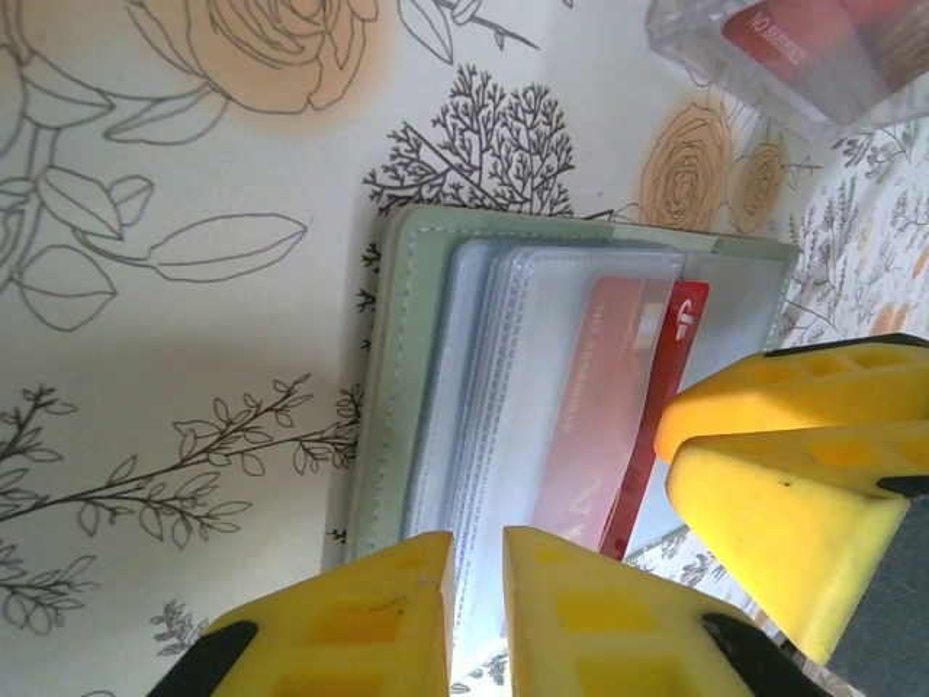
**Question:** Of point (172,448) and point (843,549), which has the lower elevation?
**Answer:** Point (172,448)

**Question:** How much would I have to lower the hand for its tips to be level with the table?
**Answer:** Approx. 2.4 centimetres

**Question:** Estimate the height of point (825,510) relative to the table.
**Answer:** Approx. 5.8 centimetres

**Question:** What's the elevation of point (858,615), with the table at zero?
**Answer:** Approx. 6.8 centimetres

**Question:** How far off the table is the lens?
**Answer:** Approx. 7.6 centimetres

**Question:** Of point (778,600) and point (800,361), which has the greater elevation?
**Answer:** Point (778,600)

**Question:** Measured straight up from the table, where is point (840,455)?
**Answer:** Approx. 5.5 centimetres

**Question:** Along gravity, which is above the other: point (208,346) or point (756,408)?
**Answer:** Point (756,408)

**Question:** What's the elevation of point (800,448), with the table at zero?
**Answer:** Approx. 4.9 centimetres

